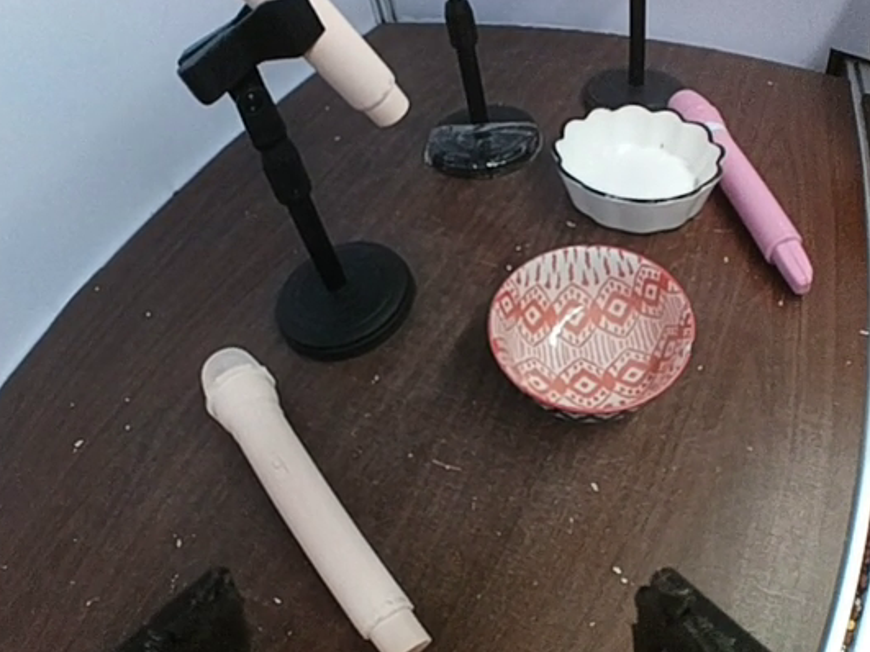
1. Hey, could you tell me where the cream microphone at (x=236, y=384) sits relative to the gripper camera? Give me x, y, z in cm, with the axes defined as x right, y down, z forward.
(-12.7, 4.3, 33.6)
